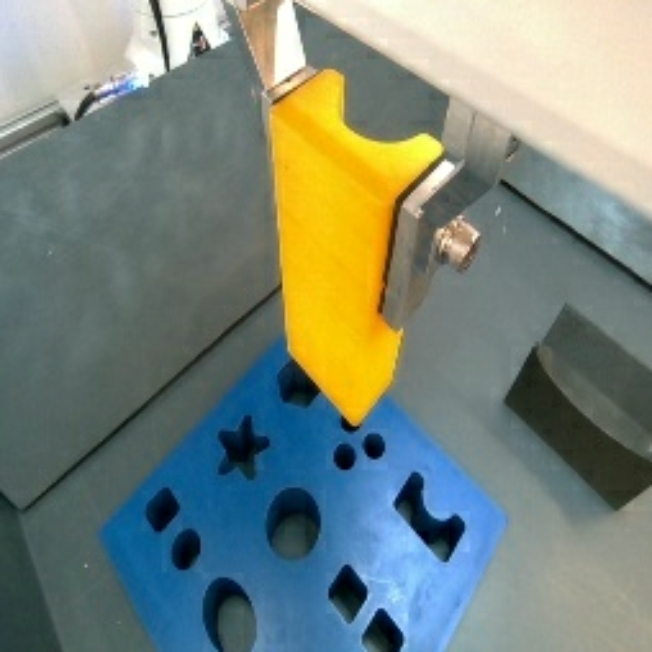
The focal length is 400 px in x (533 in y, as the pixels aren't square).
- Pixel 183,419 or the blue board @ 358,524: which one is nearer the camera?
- The blue board @ 358,524.
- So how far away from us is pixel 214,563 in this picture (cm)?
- 30.1 centimeters.
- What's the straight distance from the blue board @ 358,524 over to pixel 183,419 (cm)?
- 20.3 centimeters.
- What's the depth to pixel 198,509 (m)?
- 0.320 meters.
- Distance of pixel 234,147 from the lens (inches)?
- 17.8 inches.
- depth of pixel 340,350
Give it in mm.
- 161 millimeters.
